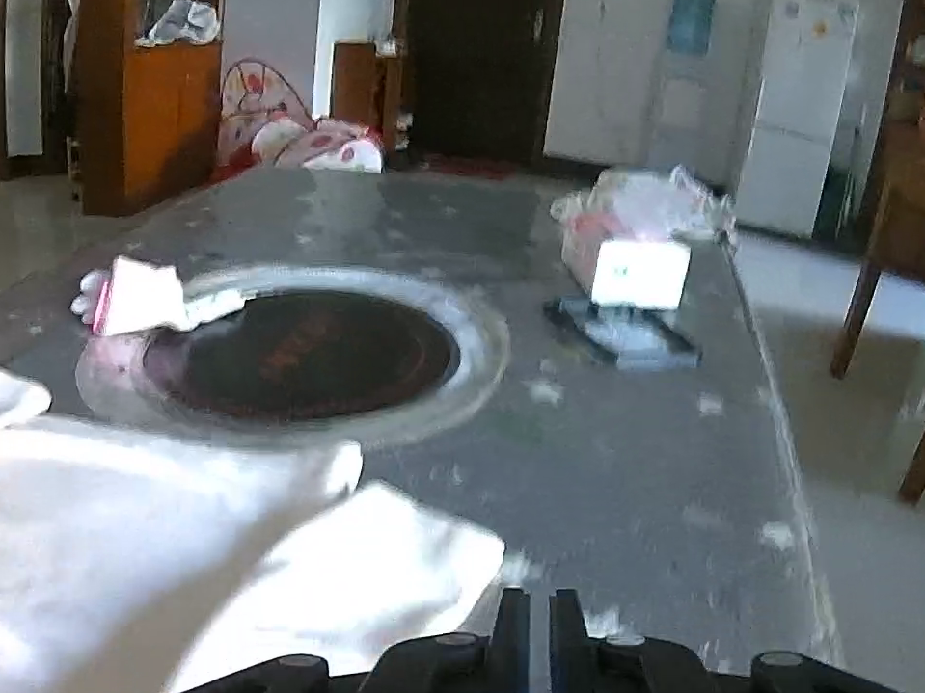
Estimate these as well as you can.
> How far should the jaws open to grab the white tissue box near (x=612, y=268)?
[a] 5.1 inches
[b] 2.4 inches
b
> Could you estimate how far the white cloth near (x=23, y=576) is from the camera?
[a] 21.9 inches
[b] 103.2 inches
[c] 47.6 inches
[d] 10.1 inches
d
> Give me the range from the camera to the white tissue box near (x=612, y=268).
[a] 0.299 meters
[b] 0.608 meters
b
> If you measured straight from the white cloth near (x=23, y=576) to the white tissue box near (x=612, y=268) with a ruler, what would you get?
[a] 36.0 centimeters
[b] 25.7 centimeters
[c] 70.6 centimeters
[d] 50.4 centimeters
d
